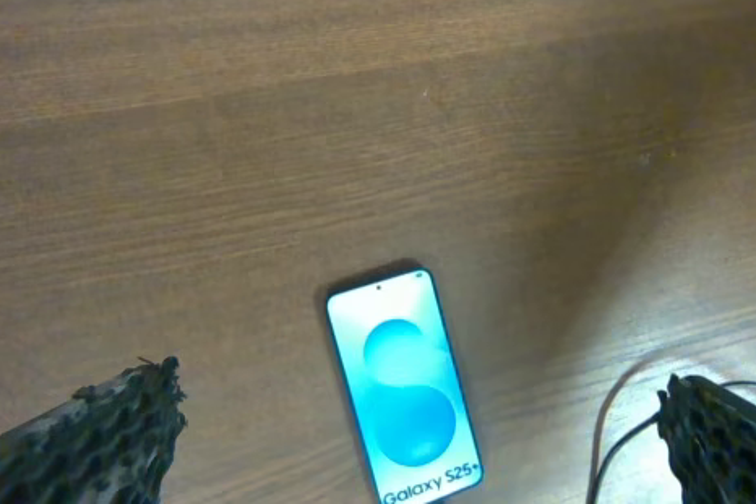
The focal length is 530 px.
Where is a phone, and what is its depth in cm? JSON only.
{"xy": [385, 311], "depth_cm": 35.0}
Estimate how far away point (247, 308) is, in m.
0.34
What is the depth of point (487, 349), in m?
0.38
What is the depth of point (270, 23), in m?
0.35
